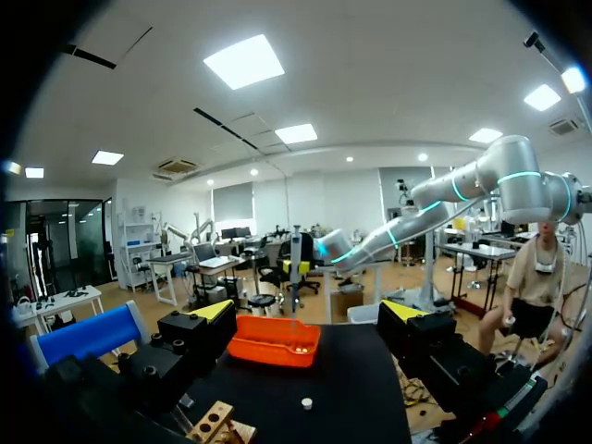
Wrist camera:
the point at (219,102) depth (from camera) (centimetres): 176
the point at (306,132) distance from viewpoint (centimetres): 289
the point at (228,358) depth value (centimetres): 49
camera range to the point at (265,201) (centimetres): 567
the point at (351,165) depth (from camera) (centimetres): 471
estimated depth of the point at (388,129) (centimetres): 282
